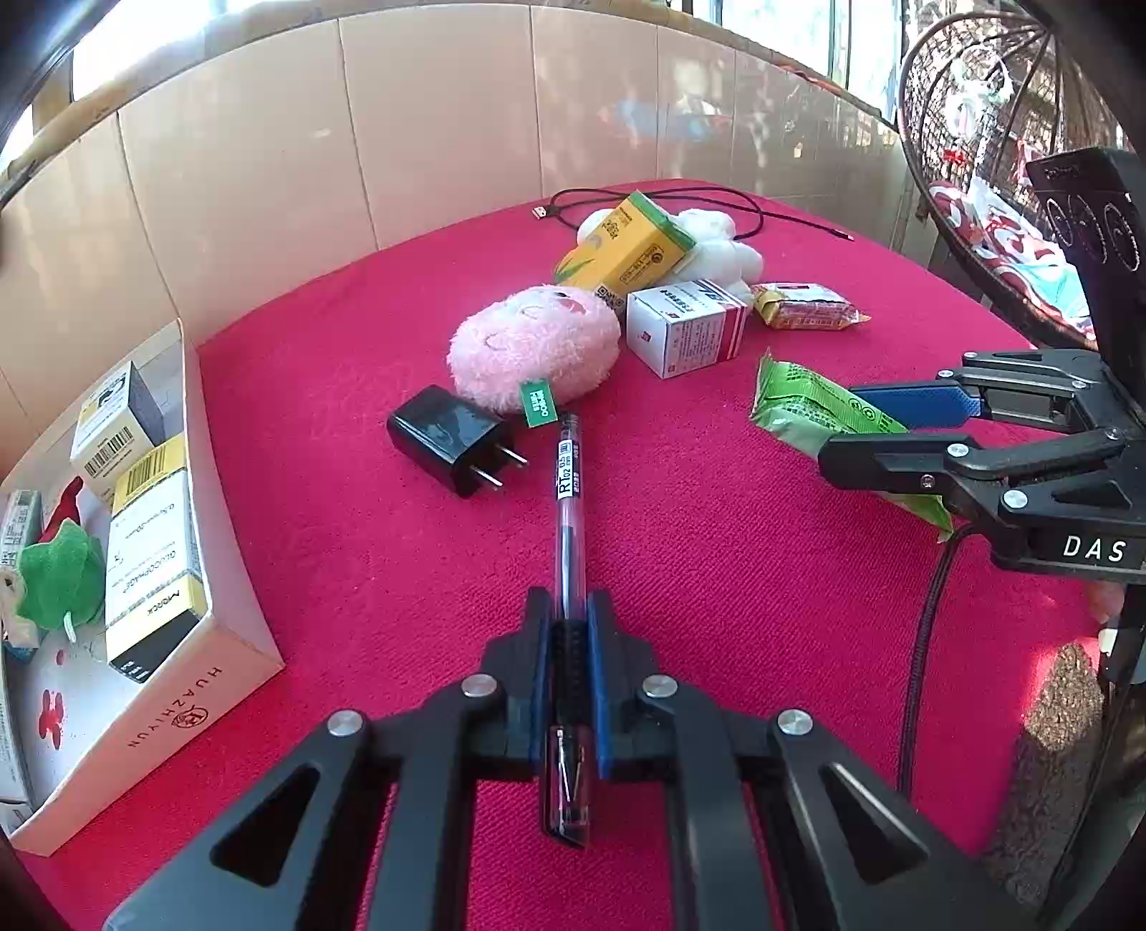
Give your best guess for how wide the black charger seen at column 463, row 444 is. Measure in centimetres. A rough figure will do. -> 3 centimetres
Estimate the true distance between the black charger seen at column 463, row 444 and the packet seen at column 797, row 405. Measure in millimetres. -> 115 millimetres
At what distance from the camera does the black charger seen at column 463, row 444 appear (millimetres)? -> 150 millimetres
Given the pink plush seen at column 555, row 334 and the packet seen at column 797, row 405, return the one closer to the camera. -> the packet
